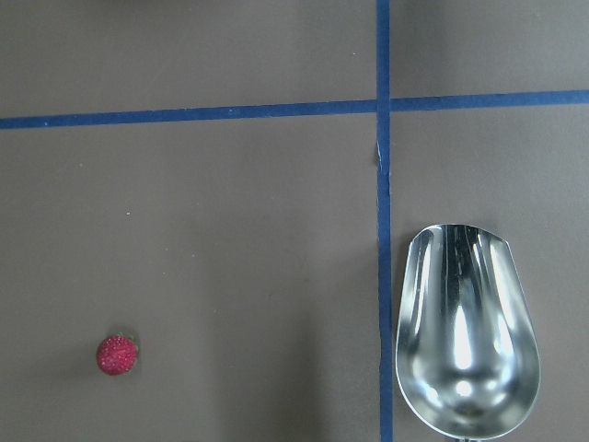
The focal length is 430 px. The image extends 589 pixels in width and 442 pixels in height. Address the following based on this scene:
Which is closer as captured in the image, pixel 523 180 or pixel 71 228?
pixel 523 180

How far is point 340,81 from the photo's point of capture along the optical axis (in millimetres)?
338

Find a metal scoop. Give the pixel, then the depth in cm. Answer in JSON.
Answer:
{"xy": [465, 331], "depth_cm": 31.5}

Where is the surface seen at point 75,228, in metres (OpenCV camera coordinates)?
(-0.190, 0.008, 0.368)

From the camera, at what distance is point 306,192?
1.127 feet

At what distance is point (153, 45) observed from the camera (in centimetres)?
35.5

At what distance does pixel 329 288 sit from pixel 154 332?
15.4 cm

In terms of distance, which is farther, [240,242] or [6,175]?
[6,175]

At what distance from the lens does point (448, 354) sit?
0.316 meters

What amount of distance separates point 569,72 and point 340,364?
284mm

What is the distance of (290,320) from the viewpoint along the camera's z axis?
348 mm

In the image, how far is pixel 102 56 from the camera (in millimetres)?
361

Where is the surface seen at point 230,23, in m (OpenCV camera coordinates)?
(-0.053, -0.160, 0.347)

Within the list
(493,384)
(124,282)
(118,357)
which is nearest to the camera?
(493,384)

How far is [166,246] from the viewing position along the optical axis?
359mm

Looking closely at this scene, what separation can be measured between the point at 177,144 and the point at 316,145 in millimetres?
116

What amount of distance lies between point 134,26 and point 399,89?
0.226 m

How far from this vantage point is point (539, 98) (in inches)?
12.61
